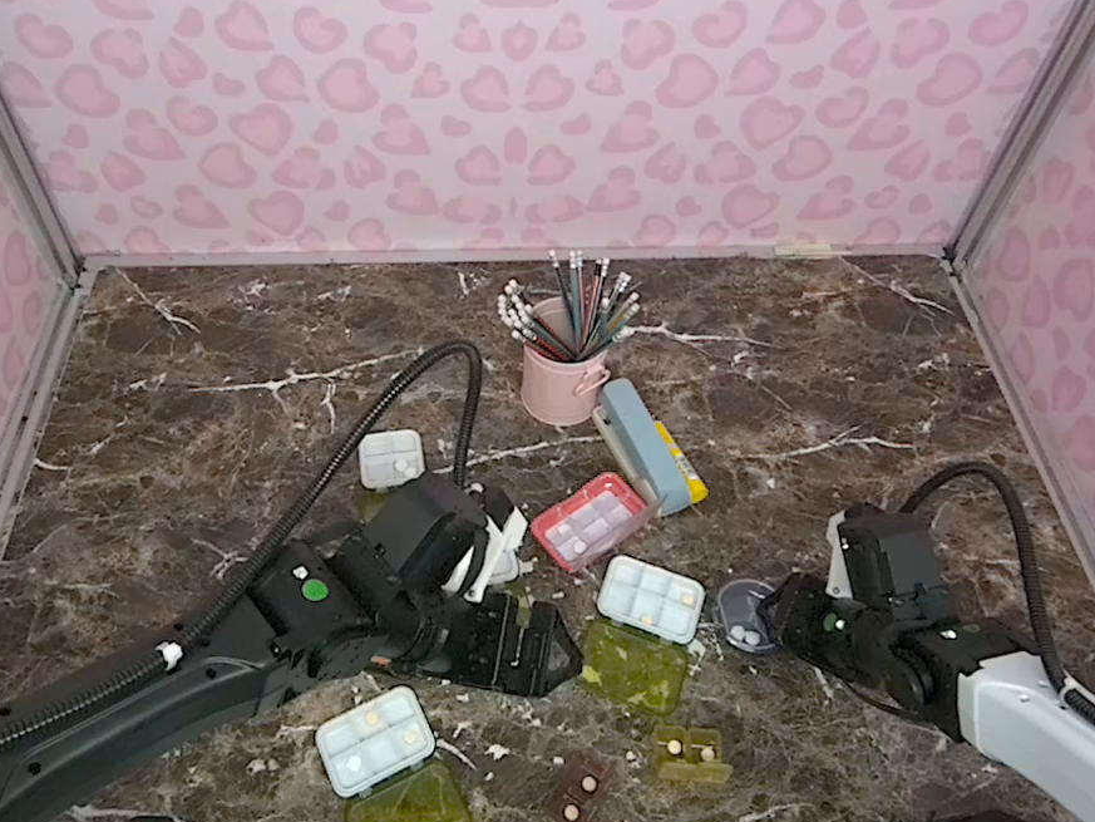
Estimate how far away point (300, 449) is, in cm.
105.3
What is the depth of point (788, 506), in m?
1.00
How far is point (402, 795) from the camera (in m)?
0.82
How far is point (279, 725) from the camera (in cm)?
86.0
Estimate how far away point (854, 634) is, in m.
0.75
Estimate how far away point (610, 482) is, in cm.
100.3
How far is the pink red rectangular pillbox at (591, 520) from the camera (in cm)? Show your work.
Endpoints: (543, 550), (639, 489)
Actual size ≈ 12.1 cm
Size in pixels = √((639 - 543)² + (550 - 489)²) = 114 px
Focal length ≈ 940 px
Distance = focal length × actual size / size in pixels = 940 × 12.1 / 114 = 99.8 cm
